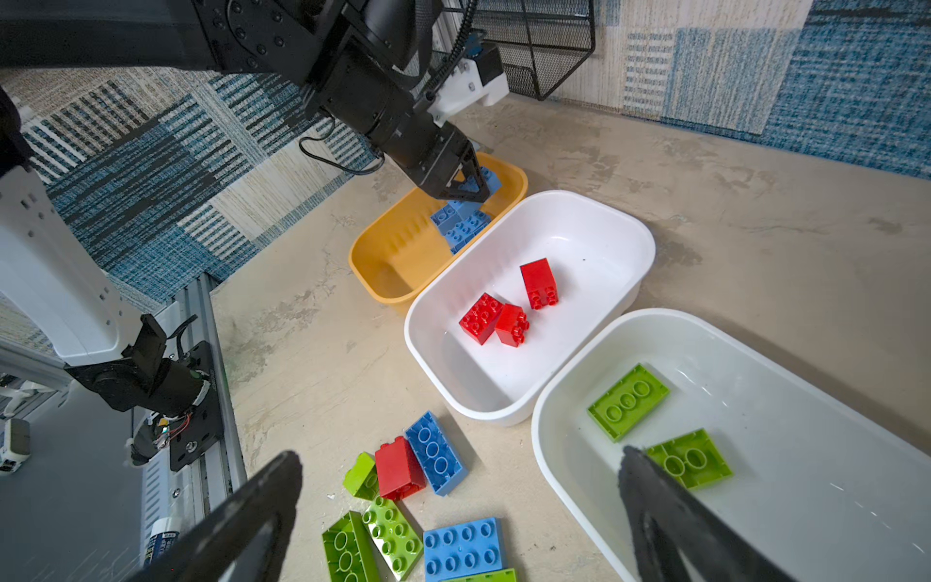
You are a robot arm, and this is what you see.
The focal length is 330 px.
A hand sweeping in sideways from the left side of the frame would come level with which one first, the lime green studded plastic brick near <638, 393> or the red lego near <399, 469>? the red lego
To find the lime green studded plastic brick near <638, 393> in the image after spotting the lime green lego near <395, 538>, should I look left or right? right
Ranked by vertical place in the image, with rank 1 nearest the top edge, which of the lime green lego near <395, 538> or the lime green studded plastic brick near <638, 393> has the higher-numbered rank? the lime green lego
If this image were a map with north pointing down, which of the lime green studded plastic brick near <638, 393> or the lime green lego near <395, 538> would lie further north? the lime green lego
